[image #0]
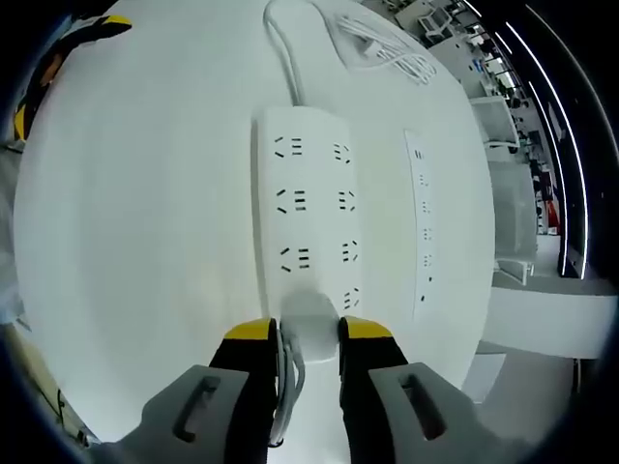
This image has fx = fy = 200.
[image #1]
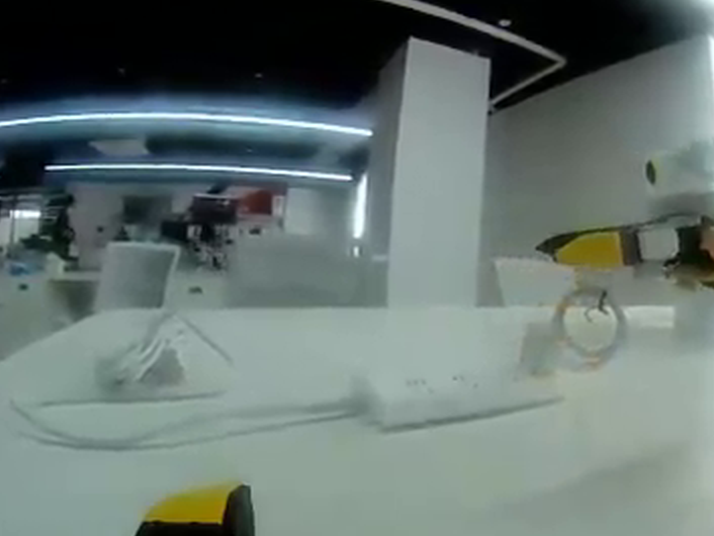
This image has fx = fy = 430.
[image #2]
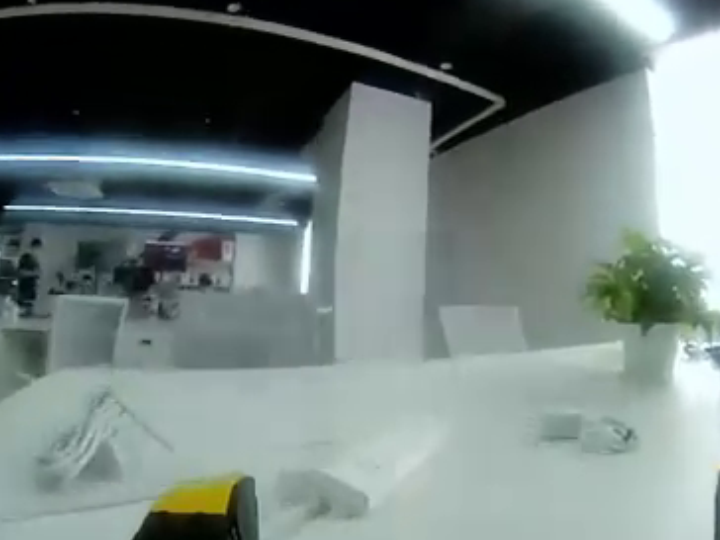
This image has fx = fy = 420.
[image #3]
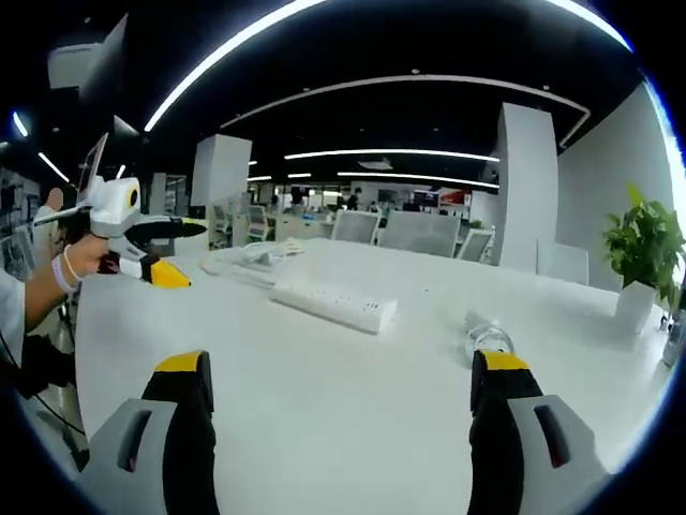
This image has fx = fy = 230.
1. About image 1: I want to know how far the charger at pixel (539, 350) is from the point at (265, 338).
The distance of the charger at pixel (539, 350) from the point at (265, 338) is about 0.333 meters.
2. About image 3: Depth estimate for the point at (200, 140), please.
In camera coordinates, the point at (200, 140) has a depth of 3.966 meters.
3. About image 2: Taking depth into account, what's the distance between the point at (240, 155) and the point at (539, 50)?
The actual distance between the point at (240, 155) and the point at (539, 50) is close to 3.237 meters.
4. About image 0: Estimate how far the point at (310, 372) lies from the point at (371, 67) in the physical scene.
A string stretched from the point at (371, 67) to the point at (310, 372) would measure 0.446 meters.
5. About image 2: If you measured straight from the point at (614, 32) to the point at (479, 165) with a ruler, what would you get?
The distance separating the point at (614, 32) and the point at (479, 165) is roughly 1.592 meters.
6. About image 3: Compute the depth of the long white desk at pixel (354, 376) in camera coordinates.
Seen from the camera, the long white desk at pixel (354, 376) lies at a depth of 0.209 meters.
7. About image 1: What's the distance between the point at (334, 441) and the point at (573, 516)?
The distance of the point at (334, 441) from the point at (573, 516) is about 0.172 meters.
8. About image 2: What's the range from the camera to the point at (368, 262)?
The point at (368, 262) lies at roughly 3.019 meters from the camera.
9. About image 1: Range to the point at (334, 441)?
Seen from the camera, the point at (334, 441) lies at a depth of 0.295 meters.
